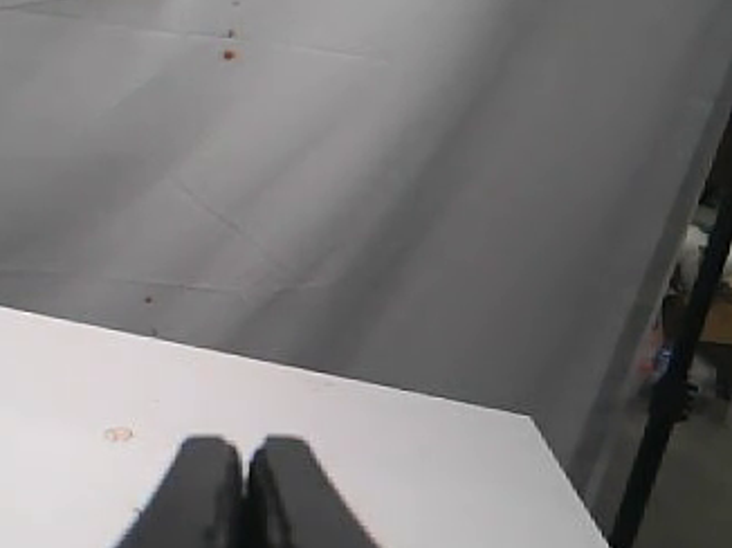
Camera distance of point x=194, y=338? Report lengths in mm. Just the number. 1095
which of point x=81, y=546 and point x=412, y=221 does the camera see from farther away point x=412, y=221
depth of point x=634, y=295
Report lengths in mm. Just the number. 1187
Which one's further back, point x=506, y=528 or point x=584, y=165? point x=584, y=165
